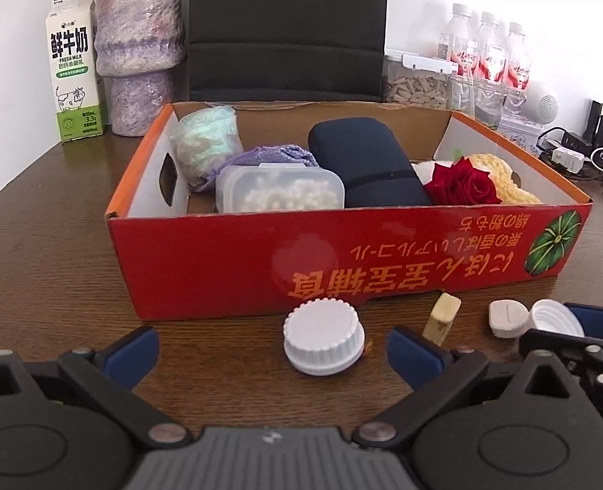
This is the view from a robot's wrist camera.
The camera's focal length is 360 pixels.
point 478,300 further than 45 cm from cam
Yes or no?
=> no
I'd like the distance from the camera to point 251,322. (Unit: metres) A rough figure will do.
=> about 0.20 m
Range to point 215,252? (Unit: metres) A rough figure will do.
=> about 0.17 m
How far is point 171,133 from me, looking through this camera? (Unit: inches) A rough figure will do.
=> about 12 in
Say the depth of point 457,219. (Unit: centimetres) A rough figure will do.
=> about 18 cm
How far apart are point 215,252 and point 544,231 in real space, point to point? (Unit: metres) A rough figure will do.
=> about 0.22 m
